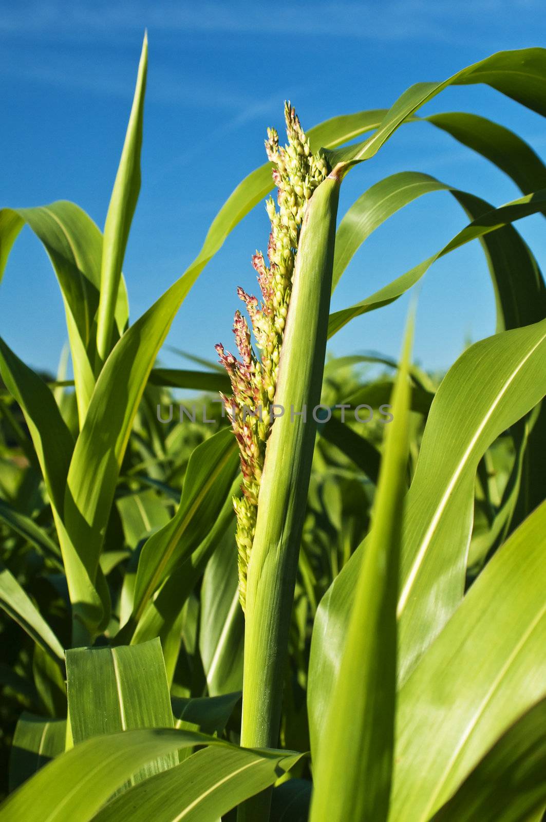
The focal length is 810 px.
is the sorghum tassel at pixel (269, 320) closer than 0.7 metres to the camera -> Yes
Please tell me the depth of the green stalk at pixel (288, 478) as seen from the camera. -> Looks like 0.368 metres.
Is the point at (337, 132) less than 1.2 metres away from where the picture was taken? -> Yes
Is the distance from the camera to the long curved leaf at pixel (139, 361) smaller than the distance from the camera to the point at (529, 174)? -> Yes
distance from camera to the point at (269, 552)? -> Around 0.370 metres.
How far off is the point at (538, 571) from whoever took this picture? -> The depth is 0.307 metres.
Estimate the true distance between the sorghum tassel at pixel (269, 320) and the green stalk at pixel (288, 478). -> They're about 0.073 metres apart.
